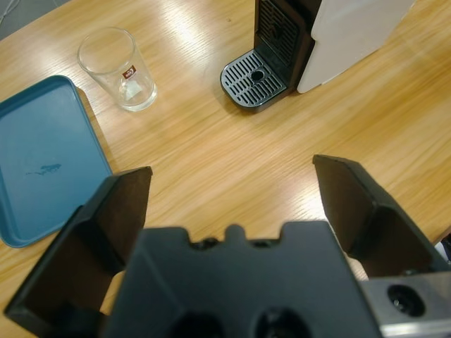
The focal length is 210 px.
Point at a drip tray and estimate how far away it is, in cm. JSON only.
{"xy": [249, 81], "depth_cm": 30.6}
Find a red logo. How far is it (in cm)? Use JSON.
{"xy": [130, 72], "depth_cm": 25.7}
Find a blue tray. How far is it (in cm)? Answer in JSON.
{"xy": [53, 165], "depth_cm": 30.8}
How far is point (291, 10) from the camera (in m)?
0.212
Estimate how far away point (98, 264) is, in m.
0.075
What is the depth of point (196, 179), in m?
0.300
